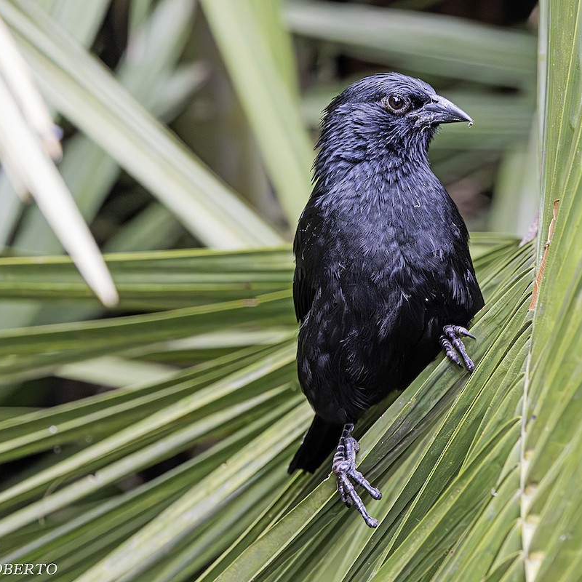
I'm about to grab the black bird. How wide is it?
It measures about 6.0 cm.
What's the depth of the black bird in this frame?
I'd say 36.7 cm.
